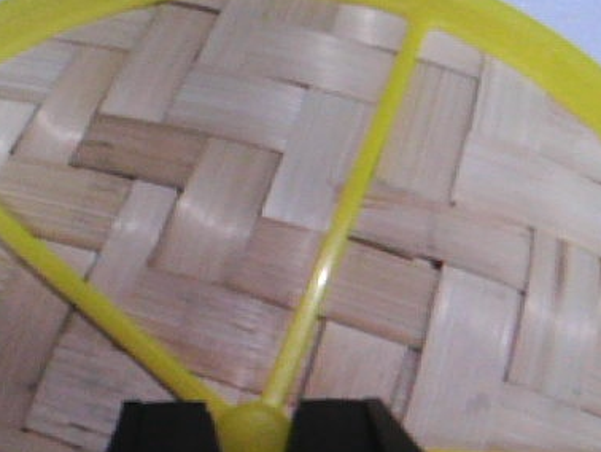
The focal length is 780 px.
Where along the depth axis is the spot at pixel column 196, row 46, counting from the camera, in inches?
6.6 in
Does the spot at pixel column 255, row 185 lie farther from the camera than the spot at pixel column 250, row 448?
Yes
What depth does the camera see the spot at pixel column 336, row 88 at, in inches?
6.5 in
If you measured straight from the spot at pixel column 255, row 185 to the spot at pixel column 336, row 88 with a ruler, what would you get, in inches?
1.1 in
